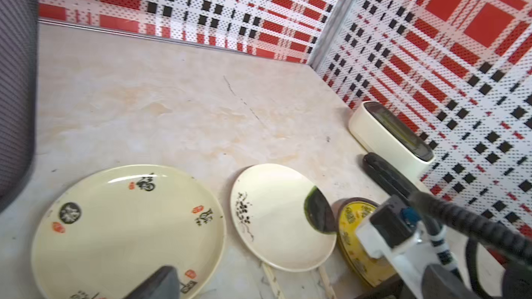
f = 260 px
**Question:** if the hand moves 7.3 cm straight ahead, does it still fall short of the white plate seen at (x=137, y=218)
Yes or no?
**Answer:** yes

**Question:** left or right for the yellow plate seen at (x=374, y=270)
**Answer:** right

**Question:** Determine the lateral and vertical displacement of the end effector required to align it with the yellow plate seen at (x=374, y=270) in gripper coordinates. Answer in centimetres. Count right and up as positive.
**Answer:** 10.4, -22.7

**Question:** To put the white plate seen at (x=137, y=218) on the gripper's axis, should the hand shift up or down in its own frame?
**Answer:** down

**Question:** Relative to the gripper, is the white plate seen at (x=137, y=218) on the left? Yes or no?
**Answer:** yes

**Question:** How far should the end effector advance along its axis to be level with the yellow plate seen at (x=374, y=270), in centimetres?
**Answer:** 17.2

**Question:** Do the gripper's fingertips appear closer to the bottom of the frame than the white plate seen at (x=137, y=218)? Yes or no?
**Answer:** yes

